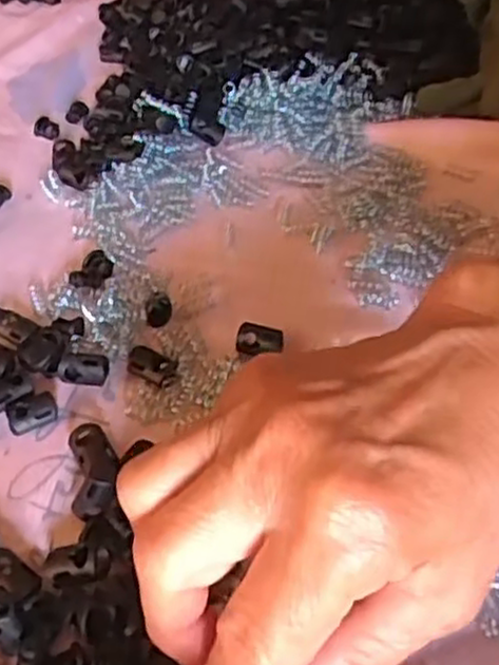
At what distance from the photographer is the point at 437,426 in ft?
0.68

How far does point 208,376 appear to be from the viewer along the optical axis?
1.035 feet

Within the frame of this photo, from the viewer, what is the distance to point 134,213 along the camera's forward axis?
385 millimetres

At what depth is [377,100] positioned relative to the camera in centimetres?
44.7

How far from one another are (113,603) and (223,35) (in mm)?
344

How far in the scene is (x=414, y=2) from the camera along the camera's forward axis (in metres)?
0.51

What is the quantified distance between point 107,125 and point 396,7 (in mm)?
215

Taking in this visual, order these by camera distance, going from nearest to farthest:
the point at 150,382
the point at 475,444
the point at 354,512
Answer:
the point at 354,512, the point at 475,444, the point at 150,382

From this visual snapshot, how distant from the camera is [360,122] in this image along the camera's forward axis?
0.43m

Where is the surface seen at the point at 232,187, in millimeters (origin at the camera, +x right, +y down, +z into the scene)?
(-10, -77, 397)

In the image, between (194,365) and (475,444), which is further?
(194,365)

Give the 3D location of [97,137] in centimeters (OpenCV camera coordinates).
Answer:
(-8.8, -11.2, 42.3)

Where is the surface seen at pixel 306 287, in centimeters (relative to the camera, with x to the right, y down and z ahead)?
(2.6, -2.2, 36.3)

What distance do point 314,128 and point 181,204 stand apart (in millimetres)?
94

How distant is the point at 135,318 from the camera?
13.20 inches

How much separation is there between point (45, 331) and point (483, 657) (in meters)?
0.20

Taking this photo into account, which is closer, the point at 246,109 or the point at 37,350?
the point at 37,350

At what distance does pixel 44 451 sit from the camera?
29.3 centimetres

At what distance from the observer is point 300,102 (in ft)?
1.44

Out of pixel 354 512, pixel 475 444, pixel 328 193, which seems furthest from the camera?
pixel 328 193

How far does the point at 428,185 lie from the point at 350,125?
0.06 meters

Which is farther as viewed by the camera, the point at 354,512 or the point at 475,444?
the point at 475,444
